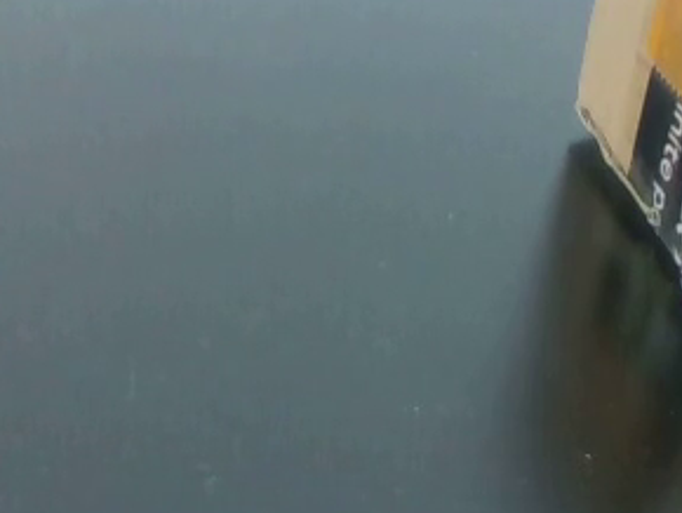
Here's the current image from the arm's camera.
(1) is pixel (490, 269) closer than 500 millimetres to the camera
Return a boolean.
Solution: True
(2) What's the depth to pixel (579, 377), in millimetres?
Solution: 331 millimetres.
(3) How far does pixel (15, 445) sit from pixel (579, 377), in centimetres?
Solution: 12.8 centimetres.
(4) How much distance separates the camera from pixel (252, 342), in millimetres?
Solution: 330 millimetres.
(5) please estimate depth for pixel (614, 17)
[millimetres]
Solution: 392 millimetres.
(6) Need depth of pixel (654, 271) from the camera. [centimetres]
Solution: 36.7 centimetres.
